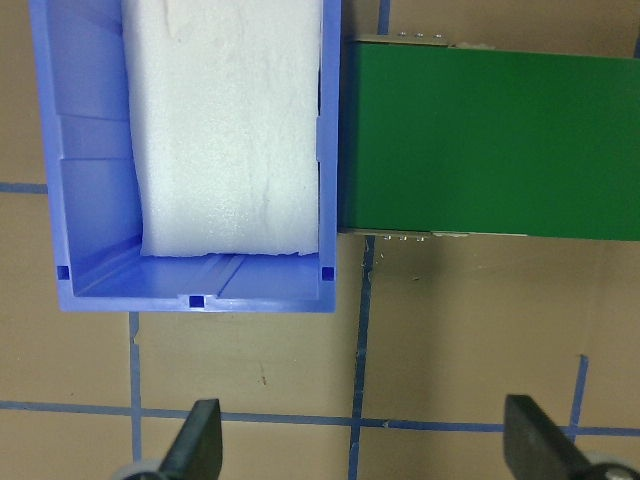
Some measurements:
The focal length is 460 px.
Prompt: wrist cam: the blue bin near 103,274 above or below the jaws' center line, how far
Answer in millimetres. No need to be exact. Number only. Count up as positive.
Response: 7

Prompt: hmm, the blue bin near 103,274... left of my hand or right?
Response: left

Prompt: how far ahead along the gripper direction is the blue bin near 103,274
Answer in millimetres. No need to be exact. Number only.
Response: 216

